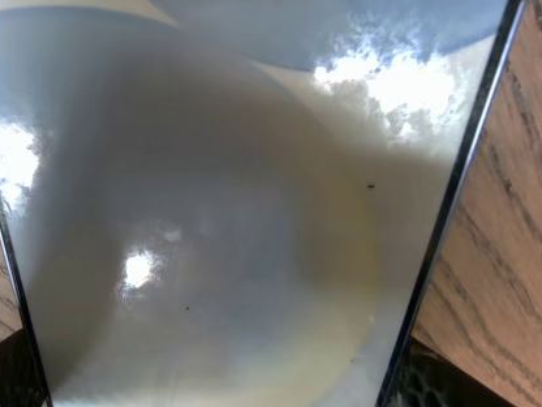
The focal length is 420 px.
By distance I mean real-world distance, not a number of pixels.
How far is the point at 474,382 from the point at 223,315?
0.144ft

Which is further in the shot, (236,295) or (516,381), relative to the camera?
(516,381)

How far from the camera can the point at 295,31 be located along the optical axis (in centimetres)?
5.7

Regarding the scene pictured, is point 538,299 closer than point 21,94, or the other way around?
point 21,94

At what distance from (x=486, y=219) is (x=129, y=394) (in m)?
0.08

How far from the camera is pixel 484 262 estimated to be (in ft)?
0.29

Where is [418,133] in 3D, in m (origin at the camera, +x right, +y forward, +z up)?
(0.022, 0.067, 0.011)

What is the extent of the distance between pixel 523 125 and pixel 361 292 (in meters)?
0.04

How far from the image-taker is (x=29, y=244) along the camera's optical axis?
7.0 cm

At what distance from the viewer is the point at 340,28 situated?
5.8cm

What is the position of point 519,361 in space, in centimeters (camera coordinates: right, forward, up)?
(5.7, 10.5, -3.7)

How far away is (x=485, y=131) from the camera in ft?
0.25

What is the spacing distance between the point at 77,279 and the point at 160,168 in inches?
1.09

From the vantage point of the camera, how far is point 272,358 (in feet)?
0.28

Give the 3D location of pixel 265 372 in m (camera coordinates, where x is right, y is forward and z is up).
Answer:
(-0.001, 0.087, -0.035)

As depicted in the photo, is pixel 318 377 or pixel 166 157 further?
pixel 318 377

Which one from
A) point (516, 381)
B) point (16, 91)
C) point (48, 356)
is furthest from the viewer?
point (516, 381)

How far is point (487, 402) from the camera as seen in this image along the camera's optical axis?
0.07 metres

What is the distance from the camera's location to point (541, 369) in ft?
0.35

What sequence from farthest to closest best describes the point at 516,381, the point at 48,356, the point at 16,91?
the point at 516,381 > the point at 48,356 > the point at 16,91

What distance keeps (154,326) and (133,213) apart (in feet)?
0.08

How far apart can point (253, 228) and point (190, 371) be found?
1.43 inches

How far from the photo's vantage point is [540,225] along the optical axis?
0.282 feet
